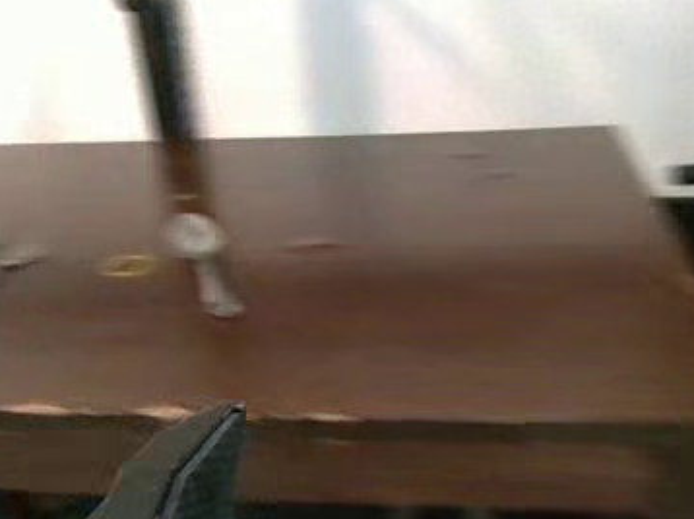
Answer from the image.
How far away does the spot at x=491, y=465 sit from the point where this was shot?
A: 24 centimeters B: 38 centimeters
B
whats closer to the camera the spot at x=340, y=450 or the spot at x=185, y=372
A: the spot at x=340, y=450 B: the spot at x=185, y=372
A
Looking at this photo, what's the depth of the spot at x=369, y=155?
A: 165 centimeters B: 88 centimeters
B
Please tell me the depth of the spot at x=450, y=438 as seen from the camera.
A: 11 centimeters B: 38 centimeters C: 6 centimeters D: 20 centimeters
B
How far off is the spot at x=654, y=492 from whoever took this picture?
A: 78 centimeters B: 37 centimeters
B
